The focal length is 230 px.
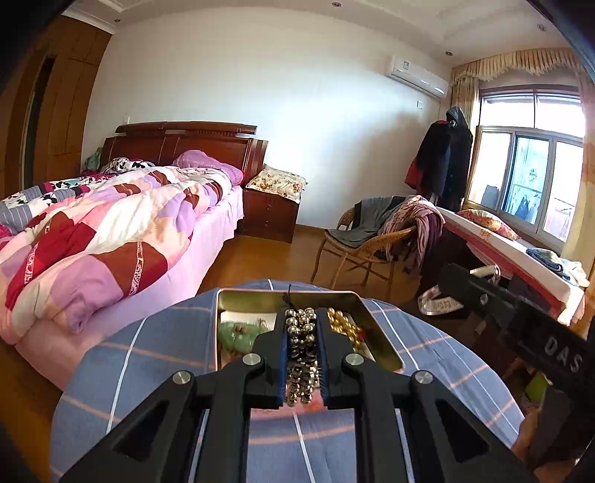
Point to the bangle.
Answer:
[439,304]

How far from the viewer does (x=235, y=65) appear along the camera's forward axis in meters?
1.738

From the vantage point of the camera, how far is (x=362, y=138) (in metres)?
2.187

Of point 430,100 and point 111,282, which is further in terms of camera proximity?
point 430,100

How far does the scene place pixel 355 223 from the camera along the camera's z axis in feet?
5.051

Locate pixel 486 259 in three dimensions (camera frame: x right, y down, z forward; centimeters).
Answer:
(105.2, 1.8, 97.1)

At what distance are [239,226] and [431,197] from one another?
1870 mm

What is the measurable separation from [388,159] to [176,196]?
2.286m

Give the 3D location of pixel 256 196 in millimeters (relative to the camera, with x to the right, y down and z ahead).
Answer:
(-396, -546, 2010)

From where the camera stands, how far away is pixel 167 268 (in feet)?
1.927

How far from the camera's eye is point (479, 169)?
6.401 ft

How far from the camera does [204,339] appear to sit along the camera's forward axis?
246mm

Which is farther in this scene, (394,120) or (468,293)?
(394,120)

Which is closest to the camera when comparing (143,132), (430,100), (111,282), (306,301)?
(306,301)

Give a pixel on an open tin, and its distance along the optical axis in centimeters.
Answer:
(383, 340), 25.6 centimeters

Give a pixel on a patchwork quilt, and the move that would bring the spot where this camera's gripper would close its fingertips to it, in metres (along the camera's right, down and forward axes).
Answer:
(112, 223), offset (-0.611, -0.143, 0.423)

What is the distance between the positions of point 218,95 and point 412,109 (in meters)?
2.195

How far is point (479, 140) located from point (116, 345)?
312.1 cm

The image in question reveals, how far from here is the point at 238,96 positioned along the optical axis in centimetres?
190.1

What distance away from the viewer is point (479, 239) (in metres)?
1.003
